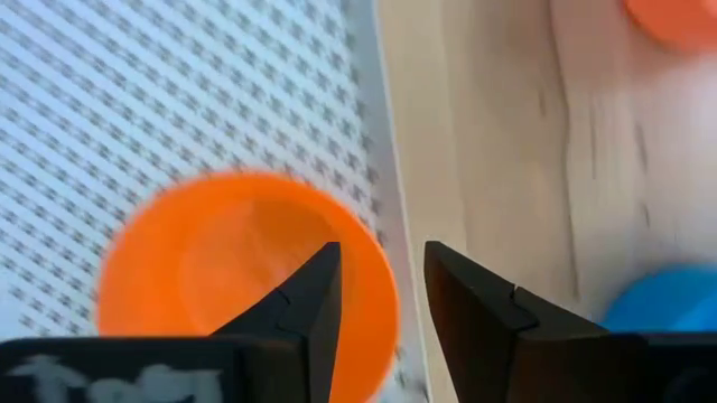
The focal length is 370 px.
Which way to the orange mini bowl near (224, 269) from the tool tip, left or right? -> Left, no doubt.
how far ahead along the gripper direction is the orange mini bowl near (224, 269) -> 0.060 m or so.
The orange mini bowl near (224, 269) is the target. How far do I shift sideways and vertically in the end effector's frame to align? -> Shift 0.076 m left and 0.039 m down.
